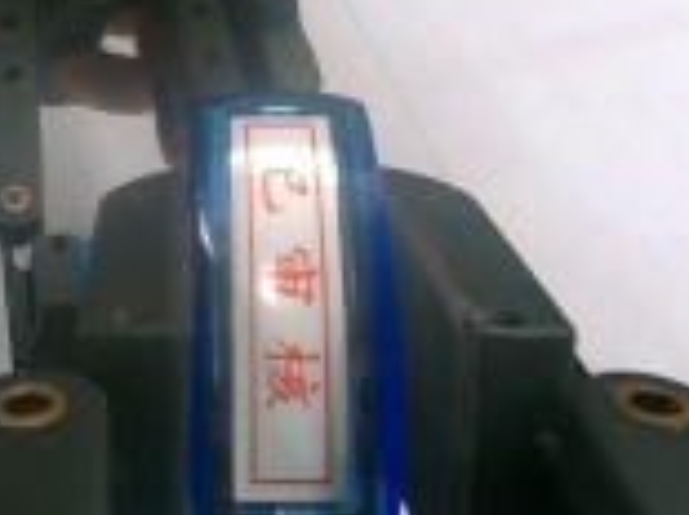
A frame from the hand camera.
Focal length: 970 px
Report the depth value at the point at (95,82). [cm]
That's 22.8 cm.

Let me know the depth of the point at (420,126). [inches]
It's 16.1 in away.

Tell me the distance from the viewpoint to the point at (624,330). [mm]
It's roughly 339 mm from the lens.

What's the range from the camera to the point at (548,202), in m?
Roughly 0.380 m.

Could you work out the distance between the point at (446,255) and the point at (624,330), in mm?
Approximately 264 mm.

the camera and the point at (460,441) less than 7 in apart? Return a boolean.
true

